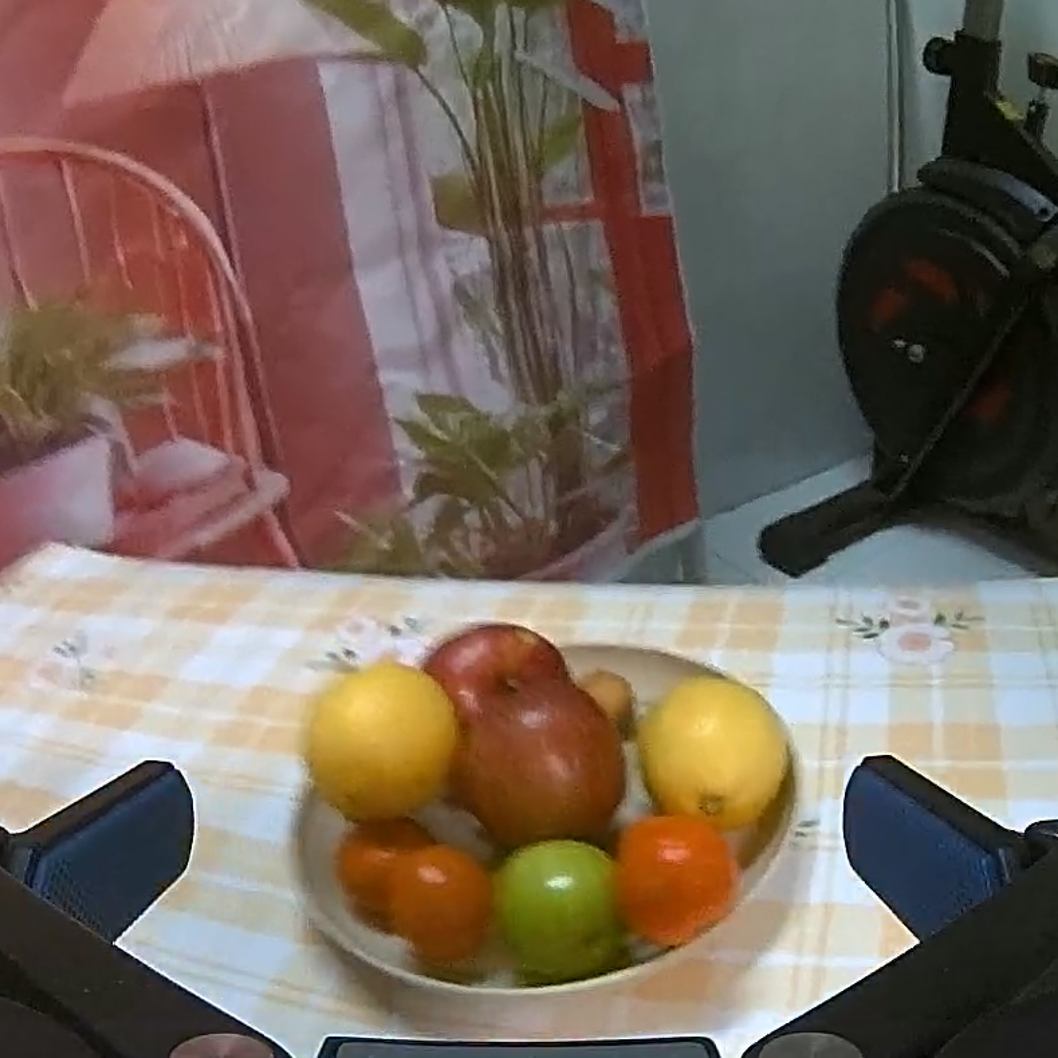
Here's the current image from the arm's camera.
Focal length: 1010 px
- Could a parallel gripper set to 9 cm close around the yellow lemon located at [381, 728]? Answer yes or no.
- Yes.
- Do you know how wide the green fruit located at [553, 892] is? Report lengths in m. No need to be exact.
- Approximately 0.04 m.
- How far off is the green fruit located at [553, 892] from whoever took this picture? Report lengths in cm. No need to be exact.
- Approximately 31 cm.
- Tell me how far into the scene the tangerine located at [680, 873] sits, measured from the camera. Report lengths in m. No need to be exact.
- Approximately 0.31 m.
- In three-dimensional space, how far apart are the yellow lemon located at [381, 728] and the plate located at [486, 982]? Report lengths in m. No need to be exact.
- Approximately 0.10 m.
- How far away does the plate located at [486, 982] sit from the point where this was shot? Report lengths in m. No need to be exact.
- Approximately 0.32 m.
